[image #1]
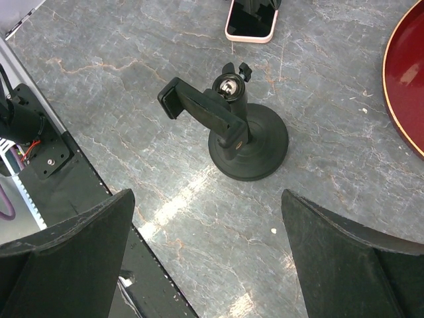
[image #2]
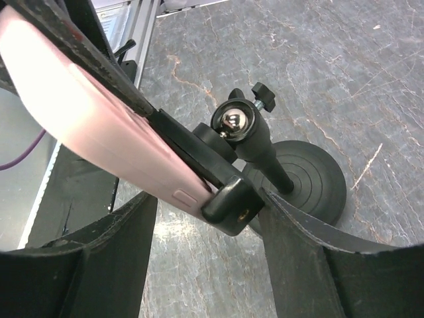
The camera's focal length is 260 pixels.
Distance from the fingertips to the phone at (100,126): 0.099 m.
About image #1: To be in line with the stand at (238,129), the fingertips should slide 0.022 m to the right.
